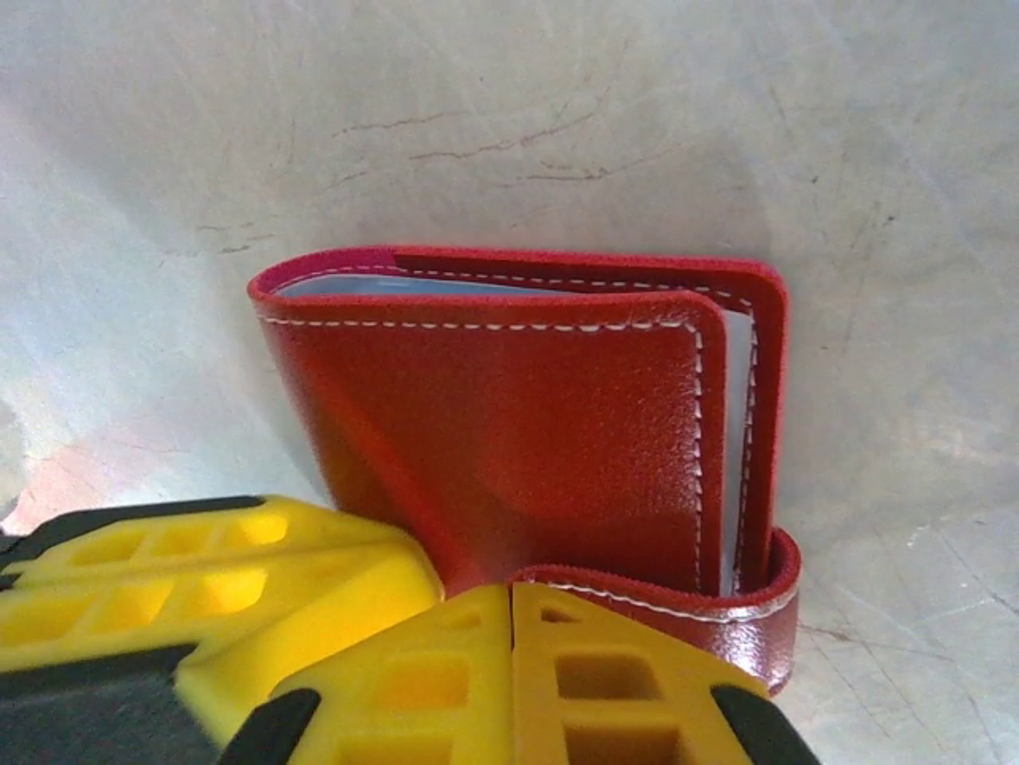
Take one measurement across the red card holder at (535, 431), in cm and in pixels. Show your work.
True size ≈ 6.9 cm
Edges: (317, 454), (774, 476)
Size in the image = √((774 - 317)² + (476 - 454)²) = 458 px
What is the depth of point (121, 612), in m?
0.088
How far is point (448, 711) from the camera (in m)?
0.060
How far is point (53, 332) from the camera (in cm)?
17.7
